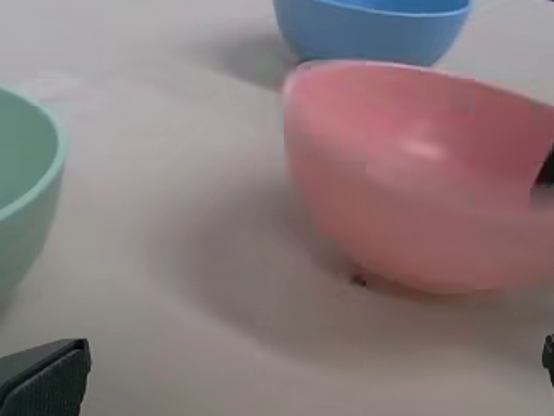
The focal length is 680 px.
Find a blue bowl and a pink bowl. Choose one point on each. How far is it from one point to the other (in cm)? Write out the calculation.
Blue bowl: pixel (337, 7), depth ≈ 39.2 cm
Pink bowl: pixel (414, 161), depth ≈ 32.3 cm
Gap in the image plane ≈ 10.8 cm
Depth gap = 39.2 - 32.3 = 6.9 cm
Straight-line distance = √(gap in the image plane² + depth gap²) = √(10.8² + 6.9²) = 12.8 cm
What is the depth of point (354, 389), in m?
0.227
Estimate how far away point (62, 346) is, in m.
0.095
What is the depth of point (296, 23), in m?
0.419
